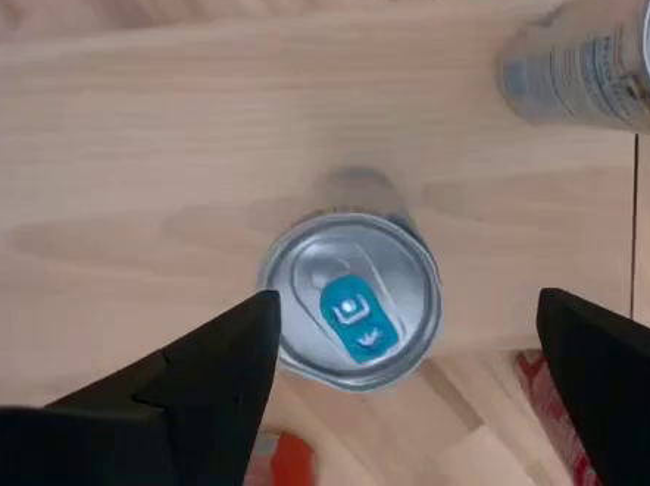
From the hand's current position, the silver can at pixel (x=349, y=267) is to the left.
